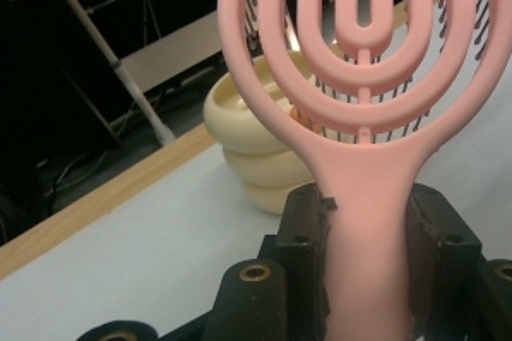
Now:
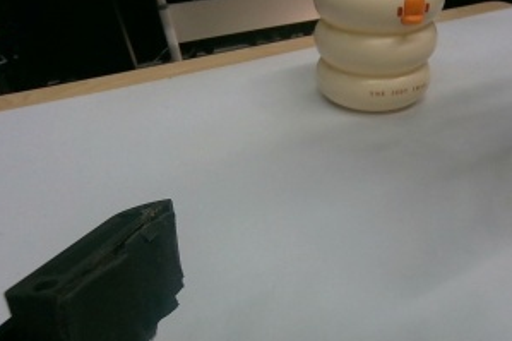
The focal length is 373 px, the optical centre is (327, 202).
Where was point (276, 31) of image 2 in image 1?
hidden
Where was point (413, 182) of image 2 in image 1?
hidden
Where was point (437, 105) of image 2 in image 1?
hidden
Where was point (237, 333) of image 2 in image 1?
out of view
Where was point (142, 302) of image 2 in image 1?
on the gripper
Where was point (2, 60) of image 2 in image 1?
out of view
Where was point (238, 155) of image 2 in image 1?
[178, 312]
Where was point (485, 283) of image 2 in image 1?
out of view
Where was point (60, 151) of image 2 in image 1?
out of view
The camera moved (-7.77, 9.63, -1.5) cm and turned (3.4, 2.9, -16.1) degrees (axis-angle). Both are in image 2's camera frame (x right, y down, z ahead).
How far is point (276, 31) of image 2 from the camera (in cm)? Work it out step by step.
Match in image 1: hidden, so can't triangulate
Depth ≈ 178.7 cm
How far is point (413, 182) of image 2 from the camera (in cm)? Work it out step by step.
Match in image 1: hidden, so can't triangulate
Depth ≈ 25.0 cm
